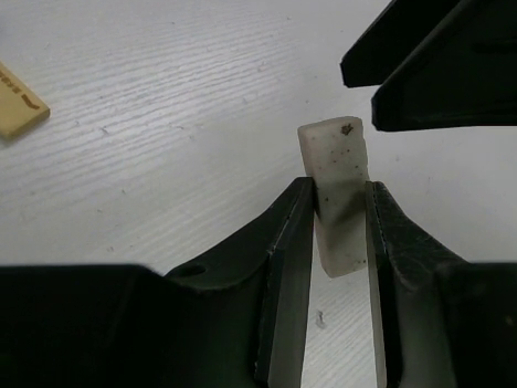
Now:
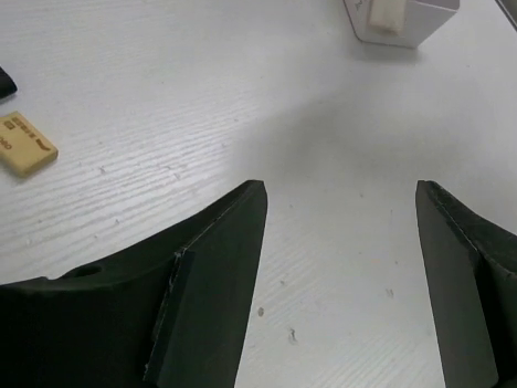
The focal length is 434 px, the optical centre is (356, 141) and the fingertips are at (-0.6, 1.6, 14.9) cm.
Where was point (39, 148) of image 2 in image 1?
[26, 106]
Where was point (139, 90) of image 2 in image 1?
[146, 31]
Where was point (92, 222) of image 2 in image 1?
[94, 194]
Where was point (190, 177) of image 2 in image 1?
[207, 139]
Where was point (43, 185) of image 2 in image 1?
[34, 149]
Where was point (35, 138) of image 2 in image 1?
[20, 93]
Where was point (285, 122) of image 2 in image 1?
[316, 73]
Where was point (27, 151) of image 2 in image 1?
[11, 110]
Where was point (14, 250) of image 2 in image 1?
[5, 228]
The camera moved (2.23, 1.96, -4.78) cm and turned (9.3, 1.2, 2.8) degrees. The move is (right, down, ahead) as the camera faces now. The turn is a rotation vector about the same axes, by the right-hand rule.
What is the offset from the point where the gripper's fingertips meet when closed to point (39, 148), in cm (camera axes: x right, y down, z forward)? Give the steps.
In image 1: (26, 106)
Lens distortion: small
Corrected for the turn = (26, 106) rotated by (-9.3, -1.2, -2.8) degrees = (11, 193)
Disparity in y = 193 − 148 = 45 px
Pixels from centre = 193 − 141 = 52 px
Depth = (focal length × move down − pixels from centre × move ahead) / disparity = (434 × 1.96 − 52 × (-4.78)) / 45 = (850.64 − (-248.56)) / 45 = 1099.2 / 45 = 24.4 cm
Right of the camera ≈ -18.1 cm
Down from the camera ≈ 0.4 cm
From the fingertips = (right, down, depth) − fingertips = (-18.1, 0.4, 24.4) − (-0.6, 1.6, 14.9) = (-17.5, -1.2, 9.5) cm
Would closing now pinch that exact spot? no
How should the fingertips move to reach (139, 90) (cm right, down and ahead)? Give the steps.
In image 1: (146, 31)
Lens distortion: small
Corrected for the turn = (146, 31) rotated by (-9.3, -1.2, -2.8) degrees = (137, 113)
Disparity in y = 113 − 90 = 23 px
Pixels from centre = 113 − 141 = -28 px
Depth = (focal length × move down − pixels from centre × move ahead) / disparity = (434 × 1.96 − (-28) × (-4.78)) / 23 = (850.64 − 133.84) / 23 = 716.8 / 23 = 31.2 cm
Right of the camera = (x − centre x) × depth / focal length = (139 − 356) × 31.2 / 434 = -15.6 cm
Down from the camera = (y − centre y) × depth / focal length = (90 − 141) × 31.2 / 434 = -3.7 cm
From the fingertips = (right, down, depth) − fingertips = (-15.6, -3.7, 31.2) − (-0.6, 1.6, 14.9) = (-15.0, -5.3, 16.3) cm
Would closing now pinch that exact spot? no
